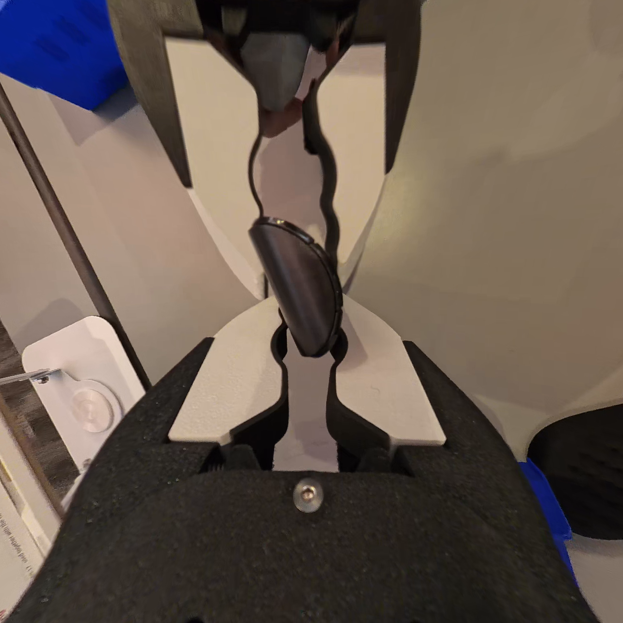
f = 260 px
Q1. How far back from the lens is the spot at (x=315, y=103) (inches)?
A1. 3.7

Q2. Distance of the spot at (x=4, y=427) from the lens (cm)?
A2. 20.0

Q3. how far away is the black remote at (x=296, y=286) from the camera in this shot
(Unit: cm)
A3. 7.2

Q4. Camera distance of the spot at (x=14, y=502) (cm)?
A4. 20.3

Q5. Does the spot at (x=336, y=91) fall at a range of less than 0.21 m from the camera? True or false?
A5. true

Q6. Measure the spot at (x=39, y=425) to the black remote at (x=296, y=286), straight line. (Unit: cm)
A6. 206.1

